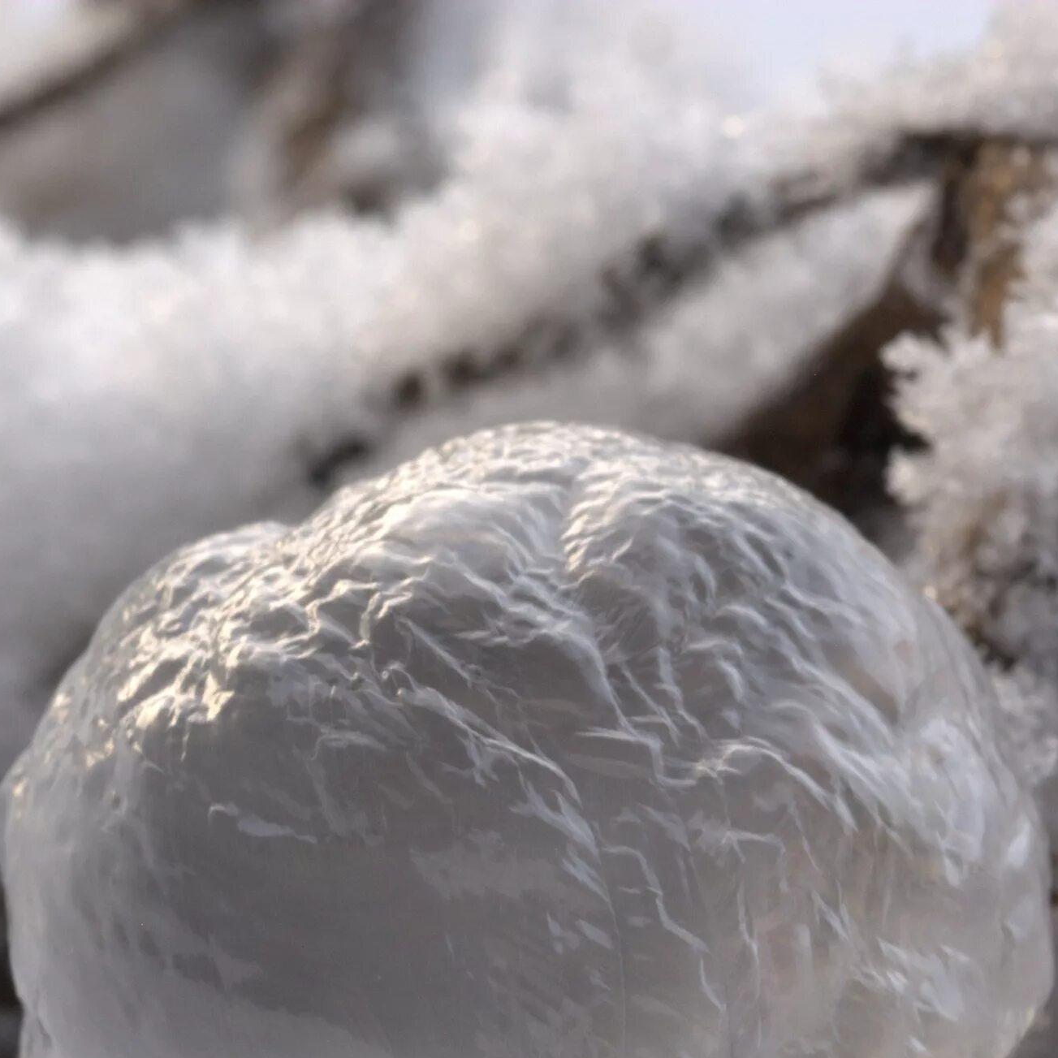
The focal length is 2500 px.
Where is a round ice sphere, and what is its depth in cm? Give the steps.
Pixel: (522, 878)
Edge pixels: (10, 929), (1034, 819)
Size in the image = √((1034 − 10)² + (929 − 819)²) = 1030 px
Real size ≈ 3.4 cm
Distance from the camera = focal length × real size ÷ size in the image = 2500 × 3.4 ÷ 1030 = 8.3 cm
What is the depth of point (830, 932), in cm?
8.3
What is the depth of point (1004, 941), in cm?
8.8
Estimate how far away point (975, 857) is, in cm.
8.6
